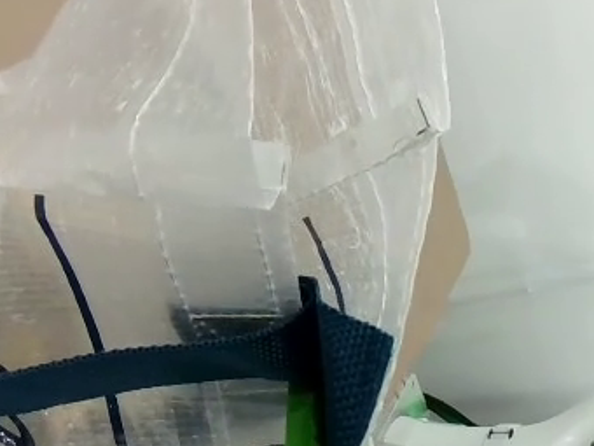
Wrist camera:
**Compute the depth of pixel <504, 39> in camera coordinates. Tell me briefly.**
107.3 cm or so.

**Estimate the camera's range to pixel <558, 158>. Tell me briefly.**
109.2 cm.

**Estimate how far from the lens pixel <559, 130> is. Tell me briefly.**
Depth: 107.2 cm.

